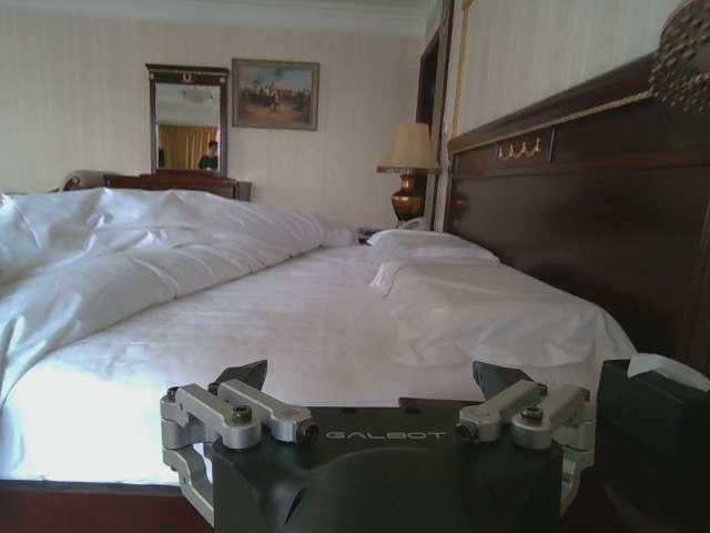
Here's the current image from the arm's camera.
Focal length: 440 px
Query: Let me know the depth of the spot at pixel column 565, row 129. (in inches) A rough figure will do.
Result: About 47 inches.
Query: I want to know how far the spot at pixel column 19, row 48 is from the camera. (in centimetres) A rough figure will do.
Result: About 385 centimetres.
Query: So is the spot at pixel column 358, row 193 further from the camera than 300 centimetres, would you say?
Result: Yes.
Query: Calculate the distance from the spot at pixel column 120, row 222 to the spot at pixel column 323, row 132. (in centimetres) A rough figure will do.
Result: About 315 centimetres.
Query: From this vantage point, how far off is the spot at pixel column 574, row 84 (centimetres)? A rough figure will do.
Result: About 122 centimetres.
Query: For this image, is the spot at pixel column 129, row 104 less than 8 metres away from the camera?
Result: Yes.
